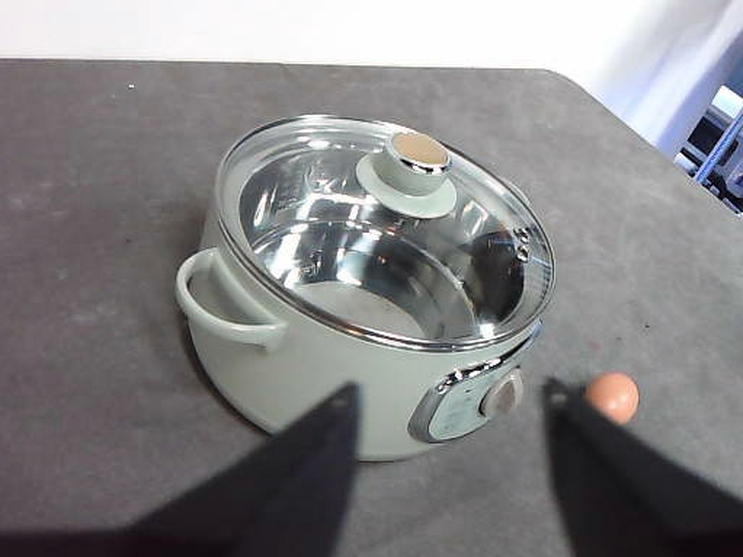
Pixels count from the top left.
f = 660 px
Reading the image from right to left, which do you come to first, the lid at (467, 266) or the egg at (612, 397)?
the egg
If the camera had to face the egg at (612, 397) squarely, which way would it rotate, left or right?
right
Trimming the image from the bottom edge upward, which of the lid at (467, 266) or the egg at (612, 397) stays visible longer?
the lid
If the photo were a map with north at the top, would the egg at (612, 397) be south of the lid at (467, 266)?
yes
